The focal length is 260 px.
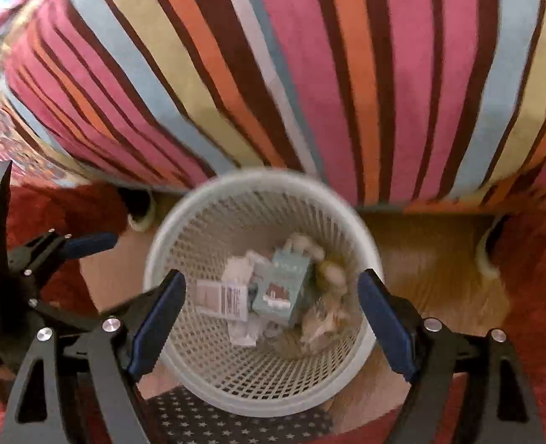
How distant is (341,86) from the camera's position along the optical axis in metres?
0.147

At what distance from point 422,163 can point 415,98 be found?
7.6cm

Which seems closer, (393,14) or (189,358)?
(393,14)

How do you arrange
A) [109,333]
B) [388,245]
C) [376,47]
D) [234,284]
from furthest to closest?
[388,245], [234,284], [376,47], [109,333]

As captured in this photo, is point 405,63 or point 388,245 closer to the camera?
point 405,63

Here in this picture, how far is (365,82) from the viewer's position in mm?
139

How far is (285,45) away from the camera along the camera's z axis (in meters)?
0.128

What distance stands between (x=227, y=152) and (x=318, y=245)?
0.566 ft

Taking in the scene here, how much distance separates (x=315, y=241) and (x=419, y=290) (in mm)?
209

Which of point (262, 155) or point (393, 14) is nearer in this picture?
point (393, 14)

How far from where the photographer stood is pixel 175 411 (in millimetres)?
224

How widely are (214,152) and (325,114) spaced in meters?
0.131

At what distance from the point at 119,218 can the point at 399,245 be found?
1.691 feet

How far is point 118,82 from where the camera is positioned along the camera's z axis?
6.74 inches

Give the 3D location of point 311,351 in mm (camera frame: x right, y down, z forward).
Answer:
(47, 161, 289)

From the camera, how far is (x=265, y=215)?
1.068ft

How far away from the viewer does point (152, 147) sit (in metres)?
0.259

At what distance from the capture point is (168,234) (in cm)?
27.9

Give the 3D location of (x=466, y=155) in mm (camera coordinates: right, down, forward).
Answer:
(166, -54, 169)

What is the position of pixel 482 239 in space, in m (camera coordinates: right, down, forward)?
(0.368, 0.038, 0.343)

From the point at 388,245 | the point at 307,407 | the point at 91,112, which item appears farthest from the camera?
the point at 388,245

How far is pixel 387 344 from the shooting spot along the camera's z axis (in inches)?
3.12

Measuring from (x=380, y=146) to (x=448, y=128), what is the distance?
0.061 meters
